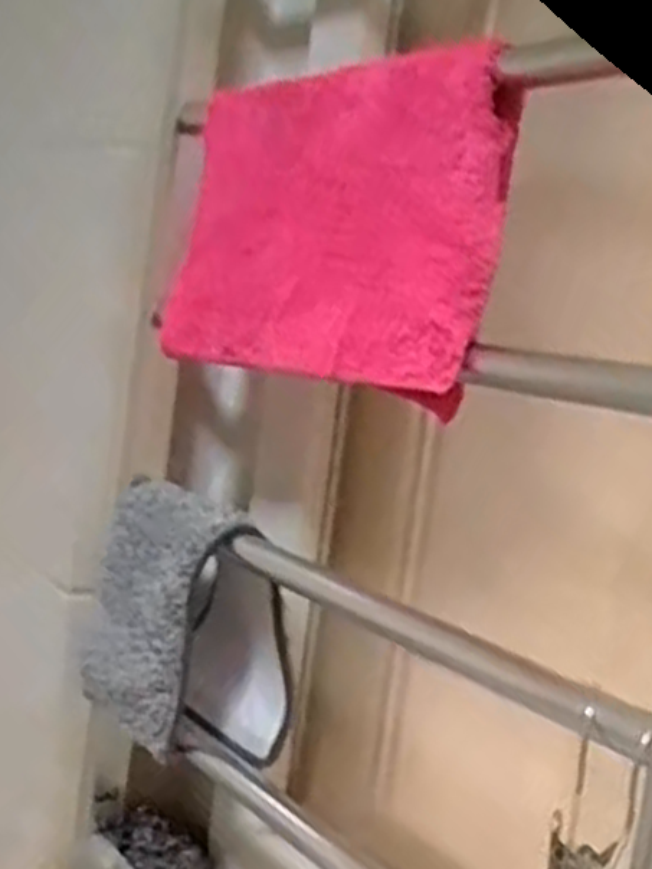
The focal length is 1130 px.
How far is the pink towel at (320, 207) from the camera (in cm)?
57.7
